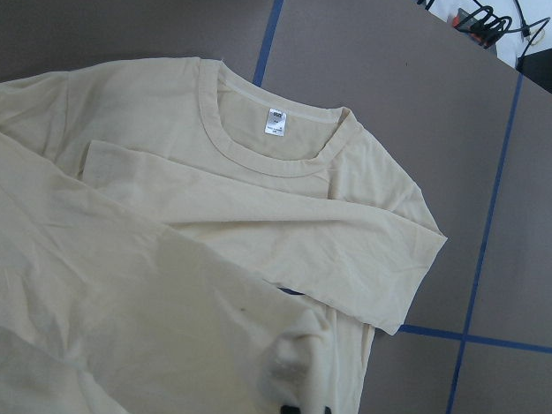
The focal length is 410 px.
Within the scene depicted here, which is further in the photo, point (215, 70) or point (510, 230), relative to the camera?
point (510, 230)

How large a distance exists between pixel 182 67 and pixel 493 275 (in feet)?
1.703

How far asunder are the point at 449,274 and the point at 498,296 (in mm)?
117

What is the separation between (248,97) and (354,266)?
0.739 ft

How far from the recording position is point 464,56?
1.834ft

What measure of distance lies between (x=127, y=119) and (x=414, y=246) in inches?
14.46

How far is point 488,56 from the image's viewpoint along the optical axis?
581mm

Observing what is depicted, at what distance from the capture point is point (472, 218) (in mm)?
580

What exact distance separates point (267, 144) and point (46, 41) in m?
0.213

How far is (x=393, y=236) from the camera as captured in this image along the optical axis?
1.654ft

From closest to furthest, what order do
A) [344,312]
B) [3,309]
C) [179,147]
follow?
[3,309], [179,147], [344,312]

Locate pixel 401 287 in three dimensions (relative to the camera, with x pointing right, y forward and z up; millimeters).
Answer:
(156, 511, -100)

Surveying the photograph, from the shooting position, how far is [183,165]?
38.7 cm

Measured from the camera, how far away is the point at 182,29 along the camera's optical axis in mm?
385

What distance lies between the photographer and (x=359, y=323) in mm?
489

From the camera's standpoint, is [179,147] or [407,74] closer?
[179,147]

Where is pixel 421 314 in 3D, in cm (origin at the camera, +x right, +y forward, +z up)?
(19.2, 54.1, -14.2)

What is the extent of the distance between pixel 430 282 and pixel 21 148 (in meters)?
0.487

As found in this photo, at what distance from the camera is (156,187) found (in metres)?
0.376

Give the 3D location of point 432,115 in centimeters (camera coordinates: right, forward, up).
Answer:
(20.4, 53.6, 12.0)

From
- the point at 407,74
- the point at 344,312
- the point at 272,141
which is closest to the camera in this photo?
the point at 272,141

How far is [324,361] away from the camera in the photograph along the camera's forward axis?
0.170 m

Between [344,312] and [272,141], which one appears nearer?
[272,141]
